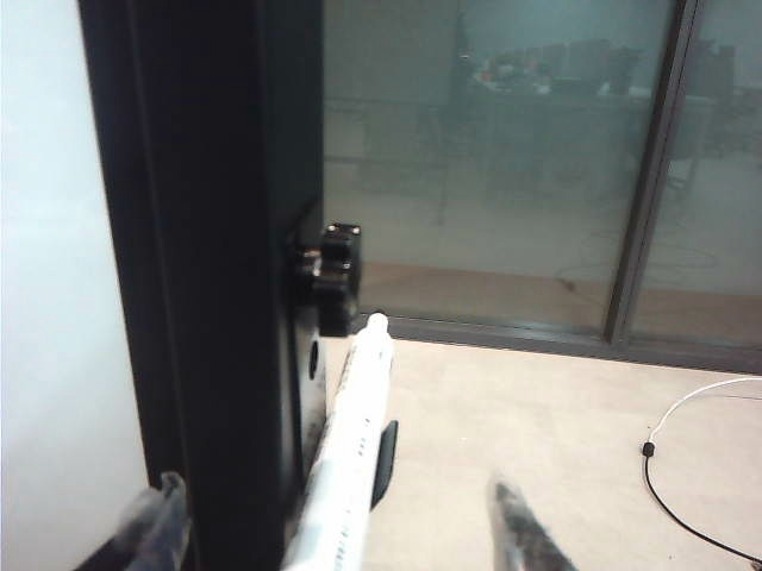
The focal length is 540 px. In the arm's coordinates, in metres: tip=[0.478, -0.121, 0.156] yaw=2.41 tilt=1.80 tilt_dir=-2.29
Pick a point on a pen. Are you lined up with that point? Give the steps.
Pen: at (351, 440)
Where the gripper would land if it went straight down: (333, 562)
Offset right in the picture ≈ 0.001 m
Offset up in the picture ≈ 0.032 m
Picture right, in the arm's axes = (cos(yaw), sin(yaw)) = (cos(2.41), sin(2.41)) = (-0.744, 0.668)
Picture up, in the arm's axes = (-sin(yaw), cos(yaw)) = (-0.668, -0.744)
Move = offset right × picture right + offset up × picture up = 0.001 × (-0.744, 0.668) + 0.032 × (-0.668, -0.744) = (-0.022, -0.023) m
Target = tip + move = (0.478, -0.121) + (-0.022, -0.023) = (0.456, -0.144) m
Distance to move = √((-0.022)² + (-0.023)²) = 0.032 m
Lined up (within 0.02 m)? 0.032 ≥ 0.02, so no
